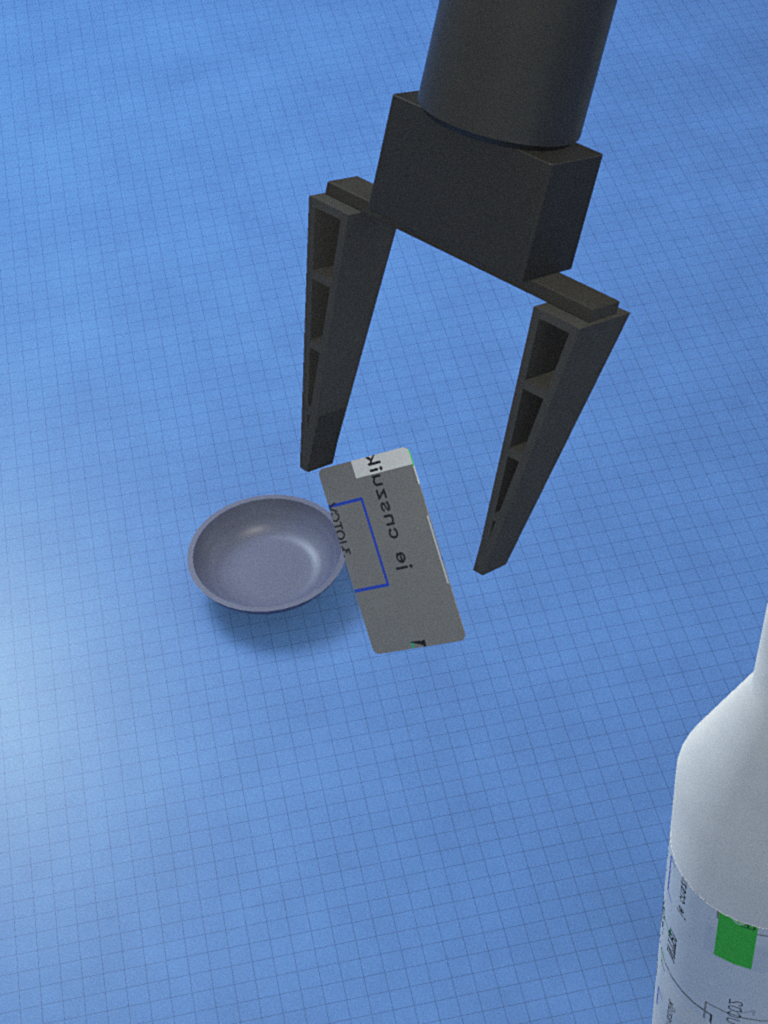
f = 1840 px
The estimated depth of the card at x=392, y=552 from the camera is 79.4 cm.
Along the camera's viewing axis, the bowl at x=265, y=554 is 98.6 cm out.
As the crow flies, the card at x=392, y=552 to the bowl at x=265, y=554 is 20.4 cm.
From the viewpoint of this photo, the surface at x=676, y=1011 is 72.1 cm away.
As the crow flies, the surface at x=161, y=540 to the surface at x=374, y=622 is 22.8 cm.
